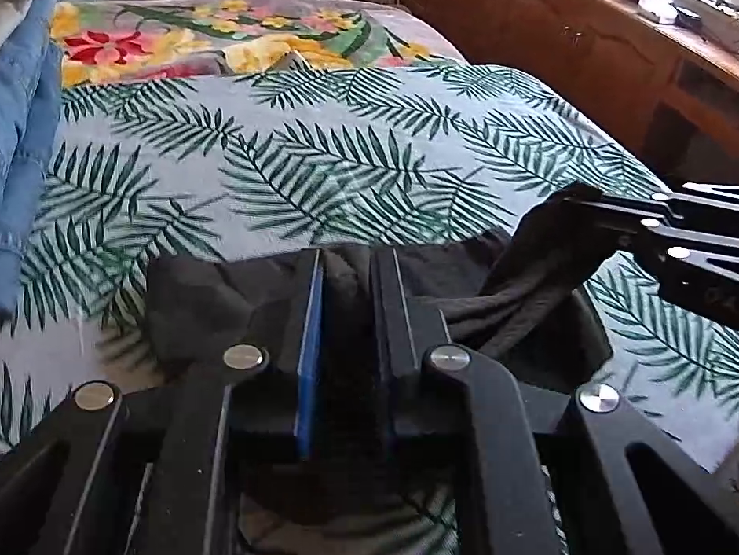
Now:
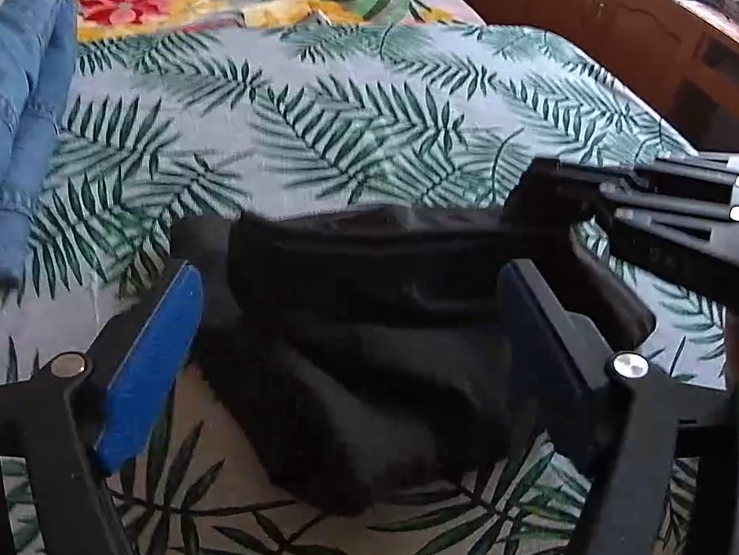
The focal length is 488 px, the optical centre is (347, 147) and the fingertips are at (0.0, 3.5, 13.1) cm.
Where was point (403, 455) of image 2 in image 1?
[359, 470]
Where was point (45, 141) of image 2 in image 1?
[34, 186]
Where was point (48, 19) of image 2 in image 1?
[34, 72]
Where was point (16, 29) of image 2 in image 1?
[5, 83]
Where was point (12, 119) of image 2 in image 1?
[3, 168]
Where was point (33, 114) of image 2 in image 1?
[22, 161]
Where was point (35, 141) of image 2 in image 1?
[24, 187]
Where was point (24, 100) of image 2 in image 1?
[14, 149]
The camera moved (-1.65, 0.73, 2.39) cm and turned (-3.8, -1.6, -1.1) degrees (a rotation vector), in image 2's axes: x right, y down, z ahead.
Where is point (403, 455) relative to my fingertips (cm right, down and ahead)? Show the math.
Match in image 1: (359, 470)
Lens distortion: too large to triangulate
Depth ≈ 14.2 cm
Right of the camera ≈ 1.9 cm
Down from the camera ≈ 10.5 cm
Offset = (right, down, depth) - fingertips = (1.9, 10.5, 14.2) - (0.0, 3.5, 13.1) = (1.9, 7.0, 1.1) cm
Between the fingers? no
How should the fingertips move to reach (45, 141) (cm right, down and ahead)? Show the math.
Match in image 1: (34, 186)
Lens distortion: too large to triangulate
Depth ≈ 25.2 cm
Right of the camera ≈ -18.1 cm
Down from the camera ≈ -0.3 cm
Offset = (right, down, depth) - fingertips = (-18.1, -0.3, 25.2) - (0.0, 3.5, 13.1) = (-18.1, -3.8, 12.1) cm
Between the fingers? no
